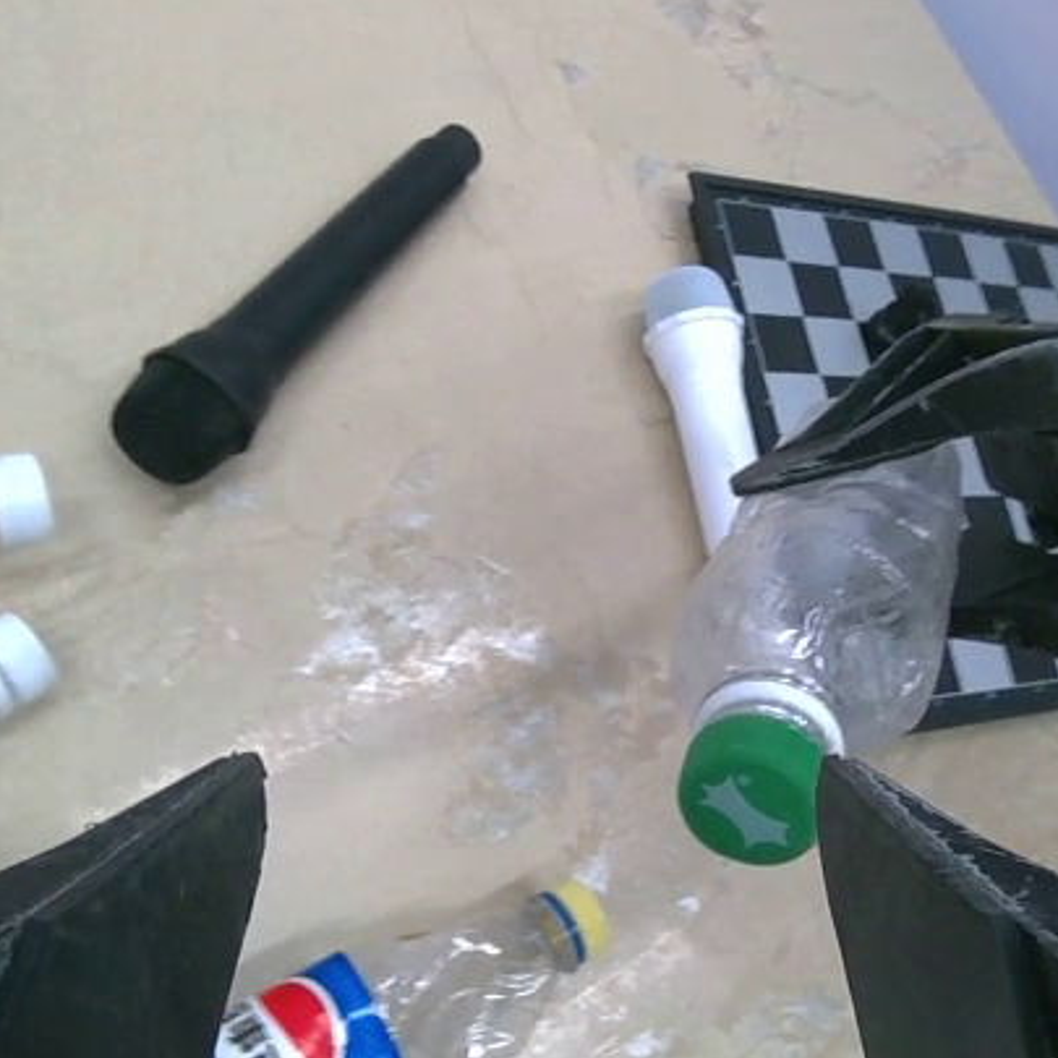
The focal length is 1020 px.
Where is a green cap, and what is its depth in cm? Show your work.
Position in the image: (753, 766)
Edges: (742, 859), (756, 714)
Size in the image = √((756 - 742)² + (859 - 714)²) = 146 px
True size ≈ 2.9 cm
Distance = focal length · true size / size in the image = 1020 · 2.9 / 146 = 20.3 cm
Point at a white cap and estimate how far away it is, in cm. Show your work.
Position in the image: (16, 487)
Edges: (8, 454), (29, 541)
Size in the image = √((29 - 8)² + (541 - 454)²) = 89 px
True size ≈ 2.9 cm
Distance = focal length · true size / size in the image = 1020 · 2.9 / 89 = 33.2 cm
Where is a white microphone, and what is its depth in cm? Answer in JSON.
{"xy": [696, 325], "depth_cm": 48.5}
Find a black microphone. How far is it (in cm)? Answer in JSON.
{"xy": [197, 400], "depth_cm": 37.3}
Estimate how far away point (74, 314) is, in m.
0.409
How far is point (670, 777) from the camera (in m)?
0.450
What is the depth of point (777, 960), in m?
0.443
